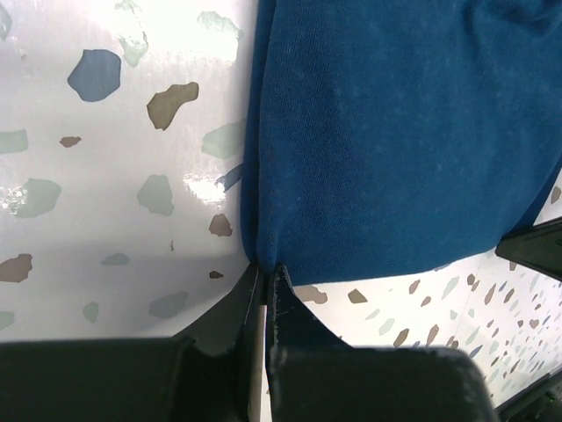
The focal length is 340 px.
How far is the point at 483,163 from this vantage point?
0.623 ft

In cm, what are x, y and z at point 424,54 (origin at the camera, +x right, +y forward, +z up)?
(5.8, 14.4, 6.7)

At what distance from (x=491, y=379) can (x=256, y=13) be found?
1.397ft

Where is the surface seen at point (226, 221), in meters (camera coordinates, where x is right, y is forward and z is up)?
(-0.024, 0.135, -0.003)

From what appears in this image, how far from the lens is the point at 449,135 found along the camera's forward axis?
16.8 centimetres

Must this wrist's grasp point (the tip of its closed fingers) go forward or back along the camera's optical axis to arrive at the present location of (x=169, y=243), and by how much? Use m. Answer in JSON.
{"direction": "back", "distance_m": 0.022}

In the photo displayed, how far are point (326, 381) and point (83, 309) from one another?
11.6 cm

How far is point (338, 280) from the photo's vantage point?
16.9 cm

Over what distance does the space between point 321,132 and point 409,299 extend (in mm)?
144

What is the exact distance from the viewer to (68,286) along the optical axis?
11.3cm

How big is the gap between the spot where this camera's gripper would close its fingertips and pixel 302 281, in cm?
2.0

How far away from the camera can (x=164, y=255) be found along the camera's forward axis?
0.417 ft

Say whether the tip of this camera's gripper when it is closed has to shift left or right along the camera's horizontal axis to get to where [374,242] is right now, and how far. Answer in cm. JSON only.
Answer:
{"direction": "right", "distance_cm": 5.1}

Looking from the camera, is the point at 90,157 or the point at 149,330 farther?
the point at 149,330

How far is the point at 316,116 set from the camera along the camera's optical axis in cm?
13.1

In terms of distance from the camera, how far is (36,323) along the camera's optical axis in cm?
11.2

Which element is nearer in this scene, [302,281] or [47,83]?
[47,83]

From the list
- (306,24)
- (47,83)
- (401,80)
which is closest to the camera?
(47,83)

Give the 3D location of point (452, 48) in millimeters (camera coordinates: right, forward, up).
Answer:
(75, 153, 74)

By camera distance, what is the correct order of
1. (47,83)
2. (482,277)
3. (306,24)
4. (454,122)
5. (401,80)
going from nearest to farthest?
1. (47,83)
2. (306,24)
3. (401,80)
4. (454,122)
5. (482,277)

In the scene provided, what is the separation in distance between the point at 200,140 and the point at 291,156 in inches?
1.38

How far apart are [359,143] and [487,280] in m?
0.207

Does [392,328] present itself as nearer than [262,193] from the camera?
No

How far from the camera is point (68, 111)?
0.097m

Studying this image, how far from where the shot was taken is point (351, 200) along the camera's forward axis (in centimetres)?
15.2

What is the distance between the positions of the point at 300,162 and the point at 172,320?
0.082m

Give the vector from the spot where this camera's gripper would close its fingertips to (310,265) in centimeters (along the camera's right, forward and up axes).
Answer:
(1.9, 0.7, 0.1)
